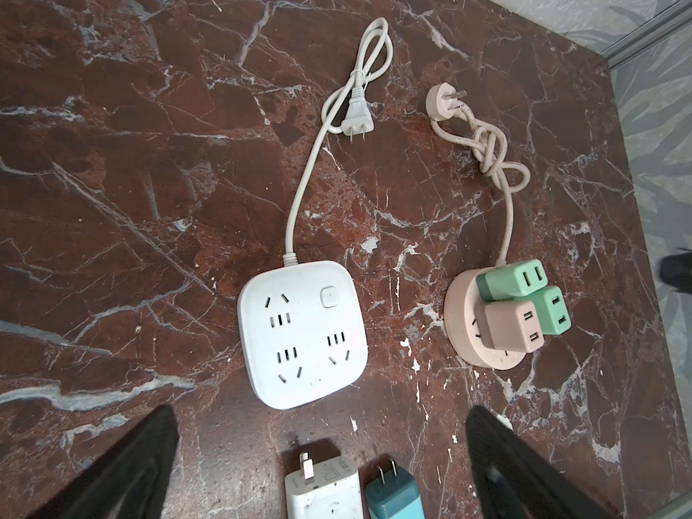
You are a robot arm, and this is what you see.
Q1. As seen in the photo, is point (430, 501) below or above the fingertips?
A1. below

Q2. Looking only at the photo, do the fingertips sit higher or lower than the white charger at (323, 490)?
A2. higher

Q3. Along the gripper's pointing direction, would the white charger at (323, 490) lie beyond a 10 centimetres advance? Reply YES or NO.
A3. NO

